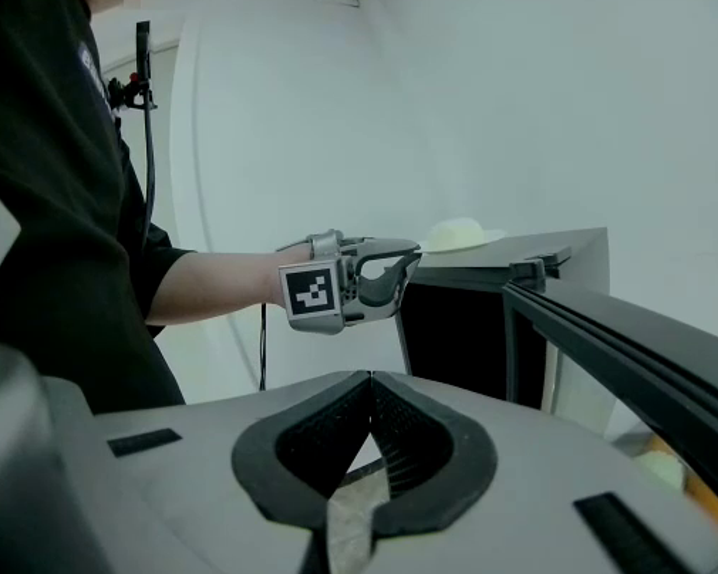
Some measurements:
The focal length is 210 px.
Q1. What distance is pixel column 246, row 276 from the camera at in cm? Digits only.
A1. 25.1

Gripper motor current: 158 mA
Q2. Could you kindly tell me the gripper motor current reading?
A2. 158 mA

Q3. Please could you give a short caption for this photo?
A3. Person using a gripper beside an appliance

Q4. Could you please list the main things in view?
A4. person, hand-held gripper, boxy appliance, pale yellow object, wall

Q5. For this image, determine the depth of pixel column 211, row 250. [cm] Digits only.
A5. 65.7

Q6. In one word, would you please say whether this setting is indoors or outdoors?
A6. indoors

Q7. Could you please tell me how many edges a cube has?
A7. 12 edges

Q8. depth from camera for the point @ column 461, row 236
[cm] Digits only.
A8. 26.2

